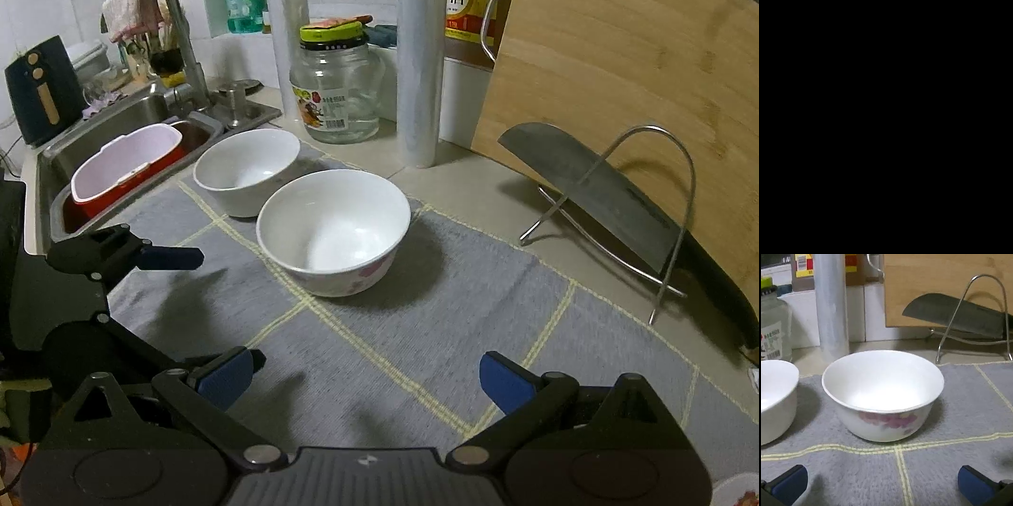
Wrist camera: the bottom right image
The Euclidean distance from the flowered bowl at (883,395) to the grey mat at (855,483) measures eleven centimetres.
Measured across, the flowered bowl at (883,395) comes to nine centimetres.
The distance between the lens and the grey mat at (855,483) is seventeen centimetres.
